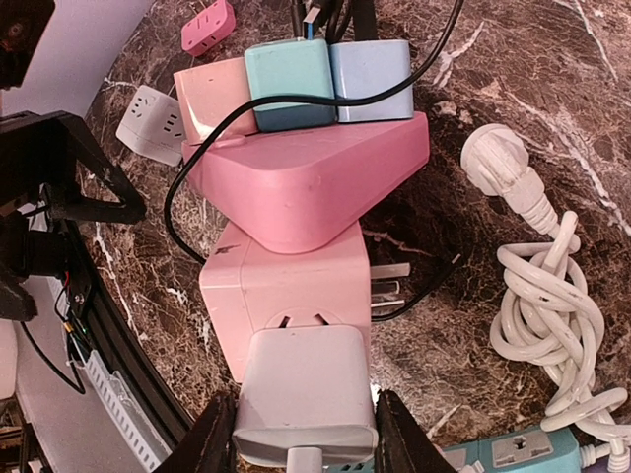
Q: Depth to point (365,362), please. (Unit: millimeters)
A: roughly 102 millimeters
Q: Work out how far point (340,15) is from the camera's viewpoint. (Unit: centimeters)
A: roughly 14.7 centimeters
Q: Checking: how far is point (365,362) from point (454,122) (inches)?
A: roughly 6.6 inches
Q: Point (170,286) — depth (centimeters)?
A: roughly 29.6 centimeters
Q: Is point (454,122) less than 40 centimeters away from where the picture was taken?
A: yes
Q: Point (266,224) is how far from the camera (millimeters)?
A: roughly 113 millimeters
